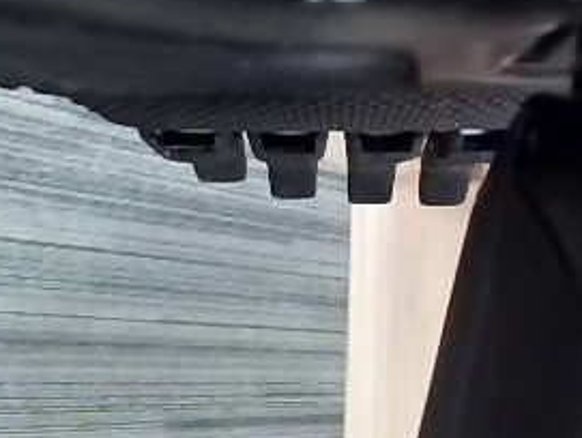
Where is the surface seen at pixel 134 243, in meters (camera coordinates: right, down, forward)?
(-0.150, 0.025, 0.633)

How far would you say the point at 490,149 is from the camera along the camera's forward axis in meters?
0.12

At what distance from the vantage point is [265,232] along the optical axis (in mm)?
717

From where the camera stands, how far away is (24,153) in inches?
23.12

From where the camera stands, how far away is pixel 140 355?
623 mm

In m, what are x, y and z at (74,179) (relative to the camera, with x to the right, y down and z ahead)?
(-0.198, -0.035, 0.609)

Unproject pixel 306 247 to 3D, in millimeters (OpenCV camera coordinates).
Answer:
(18, 36, 745)

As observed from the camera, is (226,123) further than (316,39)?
Yes

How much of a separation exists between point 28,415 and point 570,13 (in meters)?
0.60

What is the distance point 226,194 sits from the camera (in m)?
0.69

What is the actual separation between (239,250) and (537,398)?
0.65 m

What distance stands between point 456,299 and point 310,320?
689 millimetres

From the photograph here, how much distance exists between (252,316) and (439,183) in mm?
565

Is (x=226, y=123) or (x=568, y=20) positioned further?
(x=226, y=123)

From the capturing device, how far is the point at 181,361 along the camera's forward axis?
0.65 metres

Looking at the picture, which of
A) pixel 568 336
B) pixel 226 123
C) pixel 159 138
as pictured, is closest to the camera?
pixel 568 336

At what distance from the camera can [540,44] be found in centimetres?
5.6

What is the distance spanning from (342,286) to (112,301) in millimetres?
275

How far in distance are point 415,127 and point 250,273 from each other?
0.61m

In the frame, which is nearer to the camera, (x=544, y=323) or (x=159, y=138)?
(x=544, y=323)

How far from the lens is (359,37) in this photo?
0.05 m

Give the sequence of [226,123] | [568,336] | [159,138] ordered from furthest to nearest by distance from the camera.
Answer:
[159,138] > [226,123] > [568,336]

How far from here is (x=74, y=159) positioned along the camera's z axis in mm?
611
